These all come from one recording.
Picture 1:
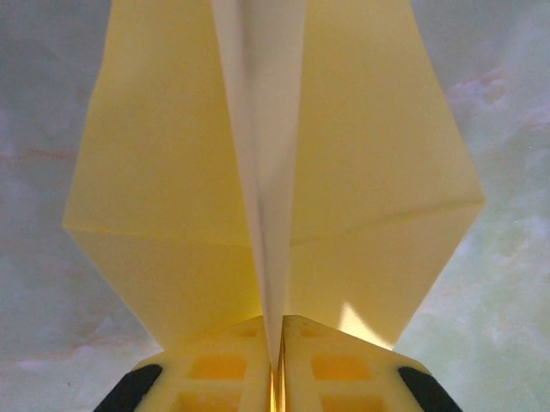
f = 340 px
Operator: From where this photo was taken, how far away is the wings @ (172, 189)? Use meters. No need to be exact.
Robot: Relative to the camera, the wings @ (172, 189) sit at a depth of 0.09 m.
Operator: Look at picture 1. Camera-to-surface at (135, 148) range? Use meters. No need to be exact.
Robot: Seen from the camera, the surface at (135, 148) lies at a depth of 0.09 m.
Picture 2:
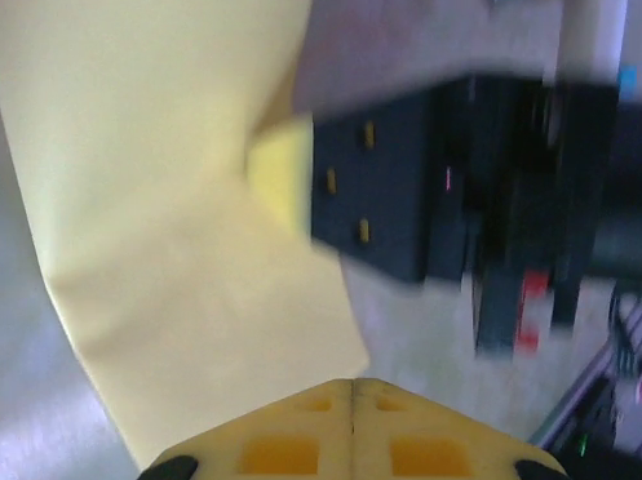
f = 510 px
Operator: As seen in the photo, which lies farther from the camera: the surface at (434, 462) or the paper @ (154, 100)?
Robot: Between the surface at (434, 462) and the paper @ (154, 100), the one lying at greater depth is the paper @ (154, 100).
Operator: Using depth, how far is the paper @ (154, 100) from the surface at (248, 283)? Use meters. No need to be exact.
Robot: The segment joining the paper @ (154, 100) and the surface at (248, 283) has a length of 0.07 m.
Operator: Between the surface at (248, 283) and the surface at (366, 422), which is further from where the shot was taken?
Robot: Comparing the surface at (248, 283) and the surface at (366, 422), the more distant object is the surface at (248, 283).
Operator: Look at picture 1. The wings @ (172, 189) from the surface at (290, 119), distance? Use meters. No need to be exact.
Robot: The distance separating the wings @ (172, 189) and the surface at (290, 119) is roughly 0.04 m.
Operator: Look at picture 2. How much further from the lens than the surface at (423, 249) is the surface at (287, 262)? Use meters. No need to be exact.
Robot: Behind the surface at (423, 249), at a greater camera distance, sits the surface at (287, 262), by 0.05 m.
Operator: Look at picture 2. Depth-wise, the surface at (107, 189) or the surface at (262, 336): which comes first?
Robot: When the surface at (107, 189) and the surface at (262, 336) are compared by distance to the camera, the closer is the surface at (107, 189).
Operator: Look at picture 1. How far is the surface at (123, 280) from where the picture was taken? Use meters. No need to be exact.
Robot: The surface at (123, 280) has a depth from the camera of 0.10 m.
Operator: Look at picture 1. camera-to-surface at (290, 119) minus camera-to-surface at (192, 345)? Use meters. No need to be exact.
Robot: Relative to the camera, the surface at (290, 119) is deeper than the surface at (192, 345) by 0.02 m.
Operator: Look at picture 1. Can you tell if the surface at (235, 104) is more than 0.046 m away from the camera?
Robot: Yes.
